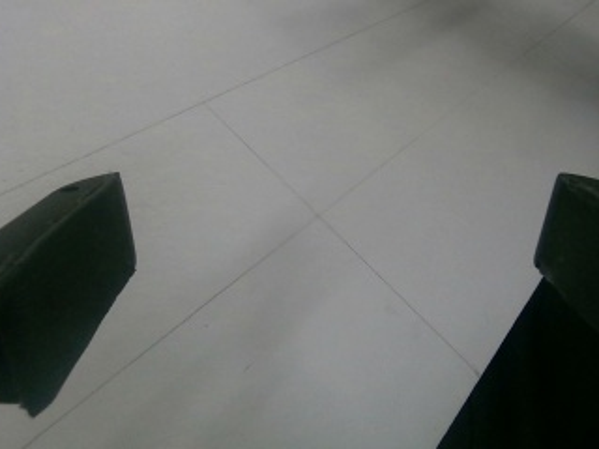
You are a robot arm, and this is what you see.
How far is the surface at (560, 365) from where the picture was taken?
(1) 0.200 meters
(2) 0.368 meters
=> 1
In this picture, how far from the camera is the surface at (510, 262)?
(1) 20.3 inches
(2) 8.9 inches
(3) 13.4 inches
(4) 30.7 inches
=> 2
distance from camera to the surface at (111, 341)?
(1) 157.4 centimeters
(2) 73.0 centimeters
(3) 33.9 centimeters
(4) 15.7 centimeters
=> 4
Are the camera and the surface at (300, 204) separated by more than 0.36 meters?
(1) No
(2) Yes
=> 1
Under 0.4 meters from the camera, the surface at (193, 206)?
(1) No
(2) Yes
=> 2
